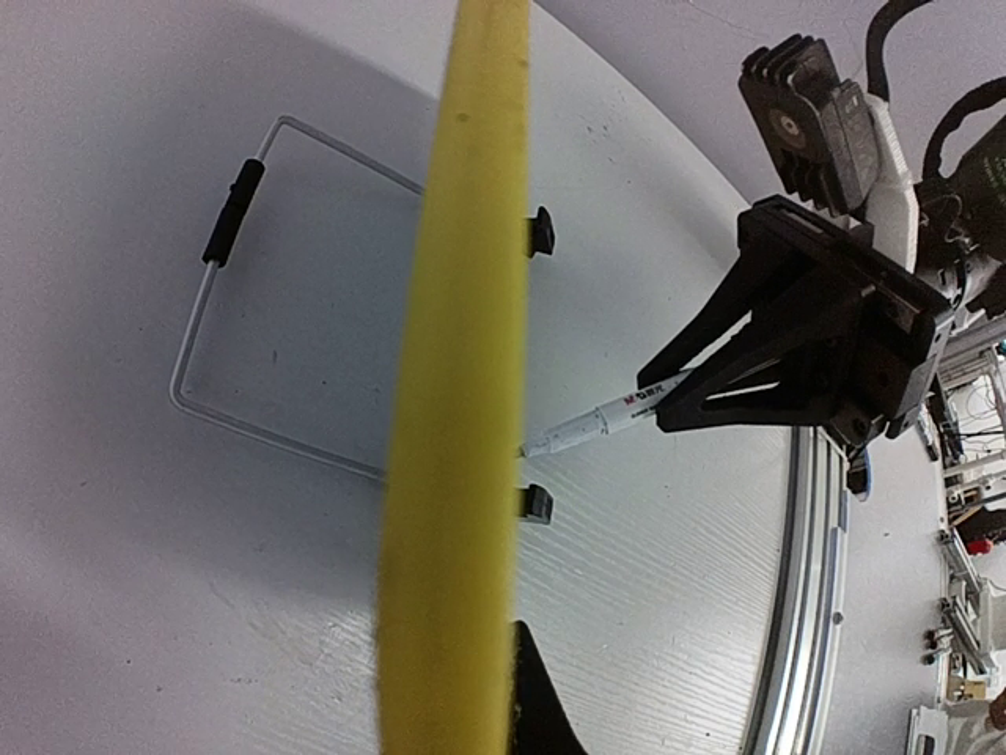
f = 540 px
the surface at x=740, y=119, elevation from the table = 5 cm
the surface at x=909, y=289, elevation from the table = 18 cm
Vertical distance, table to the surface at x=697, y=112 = 2 cm
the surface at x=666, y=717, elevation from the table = 0 cm
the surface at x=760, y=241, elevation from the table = 13 cm
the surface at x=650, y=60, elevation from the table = 3 cm
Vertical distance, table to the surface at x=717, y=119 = 3 cm
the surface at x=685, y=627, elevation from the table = 0 cm
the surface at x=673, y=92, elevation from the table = 2 cm
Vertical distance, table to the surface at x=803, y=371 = 13 cm
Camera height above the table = 21 cm
